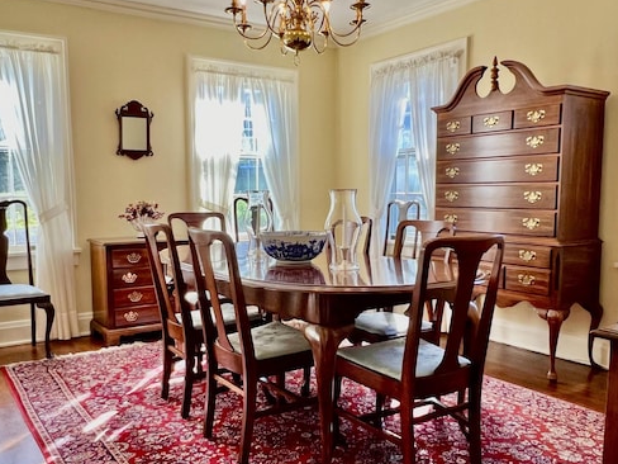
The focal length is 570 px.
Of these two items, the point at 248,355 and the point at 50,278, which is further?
the point at 50,278

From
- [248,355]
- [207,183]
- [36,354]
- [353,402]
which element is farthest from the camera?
[207,183]

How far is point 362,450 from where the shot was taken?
2.41 meters

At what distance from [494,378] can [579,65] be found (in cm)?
210

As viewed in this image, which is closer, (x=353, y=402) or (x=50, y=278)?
(x=353, y=402)

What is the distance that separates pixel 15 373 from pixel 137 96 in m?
2.36

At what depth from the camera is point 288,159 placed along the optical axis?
213 inches

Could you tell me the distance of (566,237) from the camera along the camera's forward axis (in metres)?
3.40

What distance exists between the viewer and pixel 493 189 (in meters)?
3.71

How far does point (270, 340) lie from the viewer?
2.49 m

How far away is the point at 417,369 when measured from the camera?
208 cm

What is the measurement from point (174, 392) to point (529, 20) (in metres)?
3.43

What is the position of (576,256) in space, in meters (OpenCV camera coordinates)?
(1.62, 0.15, 3.44)

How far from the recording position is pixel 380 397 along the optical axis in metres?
2.62

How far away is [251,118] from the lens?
17.1 feet

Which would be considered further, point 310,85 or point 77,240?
point 310,85

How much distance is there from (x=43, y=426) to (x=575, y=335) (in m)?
3.25

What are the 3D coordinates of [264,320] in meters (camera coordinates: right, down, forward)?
(-0.26, 0.50, 3.22)

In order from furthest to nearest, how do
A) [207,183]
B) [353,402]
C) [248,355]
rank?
[207,183]
[353,402]
[248,355]

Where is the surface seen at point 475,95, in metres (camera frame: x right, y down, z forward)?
(1.12, -0.91, 3.83)

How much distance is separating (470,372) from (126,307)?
2856mm

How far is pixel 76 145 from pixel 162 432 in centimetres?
268

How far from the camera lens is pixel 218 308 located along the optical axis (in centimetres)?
237
